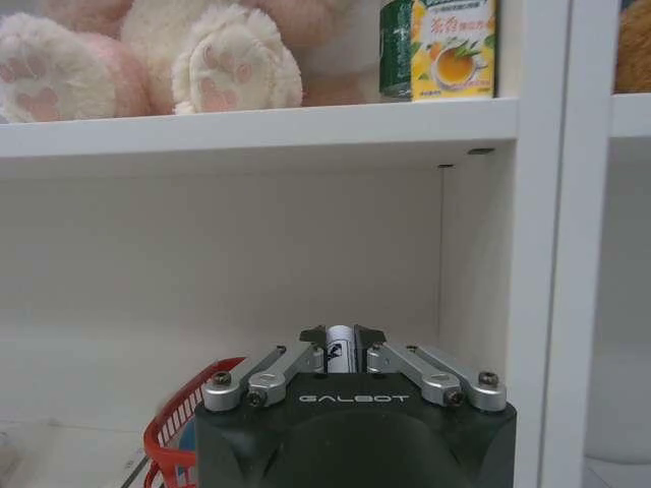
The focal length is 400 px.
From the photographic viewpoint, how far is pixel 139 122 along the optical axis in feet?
0.657

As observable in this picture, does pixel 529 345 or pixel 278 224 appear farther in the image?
pixel 278 224

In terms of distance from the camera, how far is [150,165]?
0.282 m

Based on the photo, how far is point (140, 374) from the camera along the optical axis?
0.501 m

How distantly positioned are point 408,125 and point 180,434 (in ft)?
1.100

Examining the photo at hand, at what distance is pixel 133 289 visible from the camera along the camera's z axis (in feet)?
1.593

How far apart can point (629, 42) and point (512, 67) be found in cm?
5.8

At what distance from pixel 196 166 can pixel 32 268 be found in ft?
1.165

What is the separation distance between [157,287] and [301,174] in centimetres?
22.4

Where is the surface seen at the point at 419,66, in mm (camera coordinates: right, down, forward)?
(52, -96, 210)

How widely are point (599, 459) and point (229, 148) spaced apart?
498mm

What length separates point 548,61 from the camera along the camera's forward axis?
6.71 inches

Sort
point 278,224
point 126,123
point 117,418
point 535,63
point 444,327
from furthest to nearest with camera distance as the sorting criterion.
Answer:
point 117,418, point 278,224, point 444,327, point 126,123, point 535,63

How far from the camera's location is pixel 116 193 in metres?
0.471

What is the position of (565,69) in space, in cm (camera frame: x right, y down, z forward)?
(10.5, -7.7, 17.0)

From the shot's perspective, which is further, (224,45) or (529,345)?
(224,45)

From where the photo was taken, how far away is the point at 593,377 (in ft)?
1.366

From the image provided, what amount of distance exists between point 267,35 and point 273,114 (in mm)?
55

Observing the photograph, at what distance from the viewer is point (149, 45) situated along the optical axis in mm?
286

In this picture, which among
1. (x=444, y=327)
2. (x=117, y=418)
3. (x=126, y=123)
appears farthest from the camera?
(x=117, y=418)

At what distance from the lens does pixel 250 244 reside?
45.4 cm

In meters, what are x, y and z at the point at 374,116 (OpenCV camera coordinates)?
(0.025, -0.060, 0.183)

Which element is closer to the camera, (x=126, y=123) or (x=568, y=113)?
(x=568, y=113)
